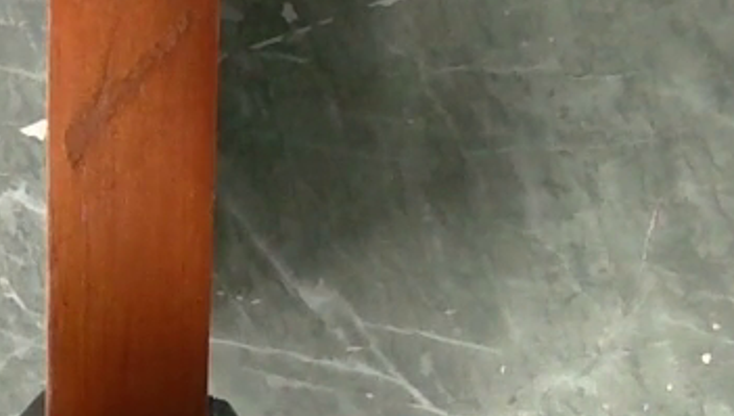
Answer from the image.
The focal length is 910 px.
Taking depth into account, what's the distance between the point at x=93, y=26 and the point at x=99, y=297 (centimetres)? 3.0 centimetres
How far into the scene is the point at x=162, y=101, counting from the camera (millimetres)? 100 millimetres
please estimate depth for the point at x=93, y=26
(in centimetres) 9.8 centimetres
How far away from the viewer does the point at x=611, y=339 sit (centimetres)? 33.7 centimetres
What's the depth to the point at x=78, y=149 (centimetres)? 9.8 centimetres
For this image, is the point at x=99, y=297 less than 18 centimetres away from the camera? yes
